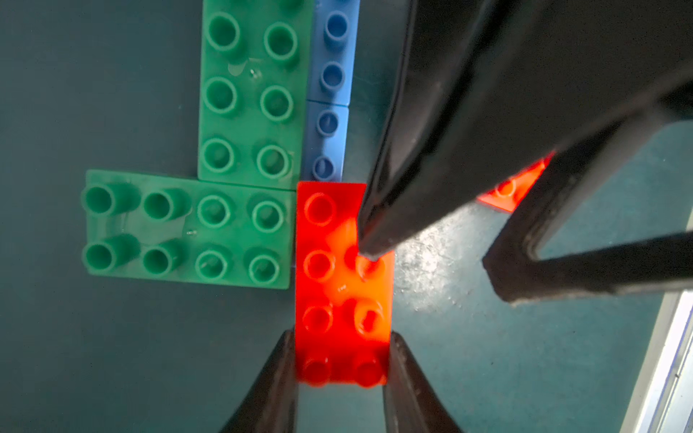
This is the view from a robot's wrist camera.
Of the pair the counter seen at 431,244 and the spot at 263,17, the one farther out is the counter seen at 431,244.
The distance between the lens and the part-built pinwheel seen at 262,176 is 0.081 m.
Judging by eye, the spot at 480,298 is 0.134 m from the camera.
Out of the spot at 61,400 and the spot at 373,370, the one further from the camera is the spot at 61,400.
The spot at 114,410 lies at roughly 0.117 m from the camera.
In this photo, of the spot at 162,326 and the spot at 288,343, the one closer to the camera is the spot at 288,343.
